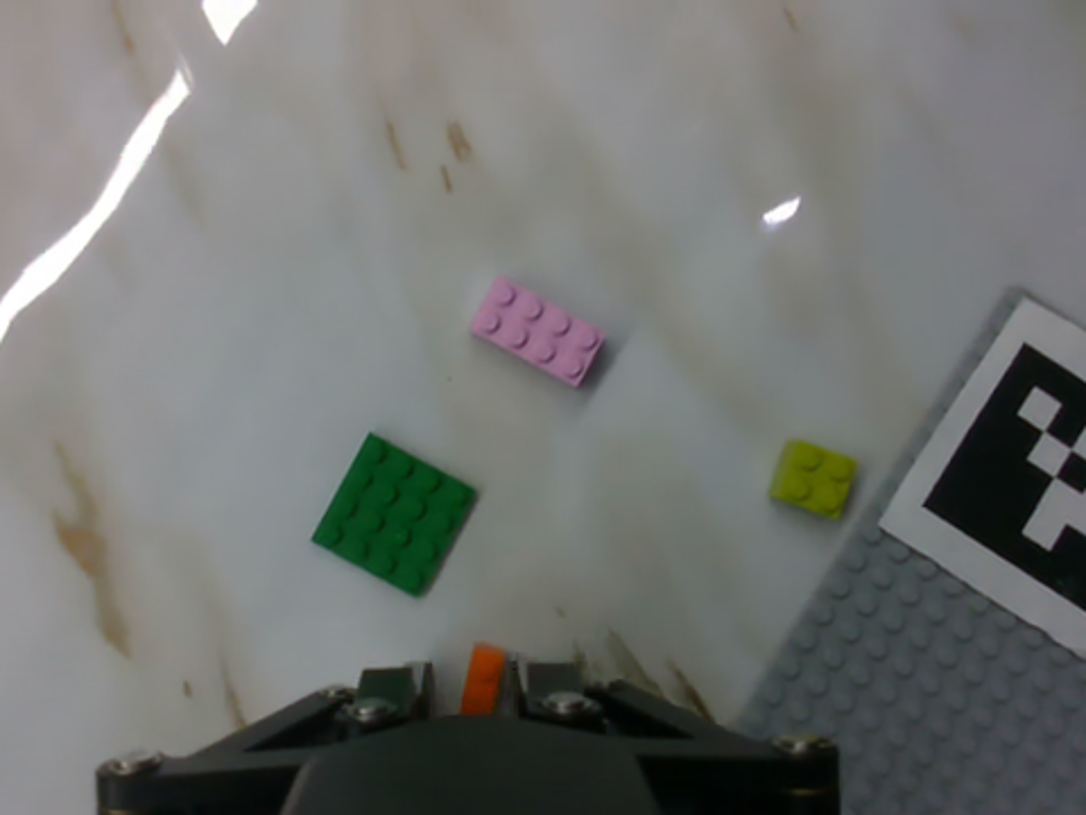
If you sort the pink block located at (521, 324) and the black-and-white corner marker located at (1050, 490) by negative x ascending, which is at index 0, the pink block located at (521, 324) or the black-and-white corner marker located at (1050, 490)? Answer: the black-and-white corner marker
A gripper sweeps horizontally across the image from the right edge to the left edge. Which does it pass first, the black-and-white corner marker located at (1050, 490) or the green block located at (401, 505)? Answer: the black-and-white corner marker
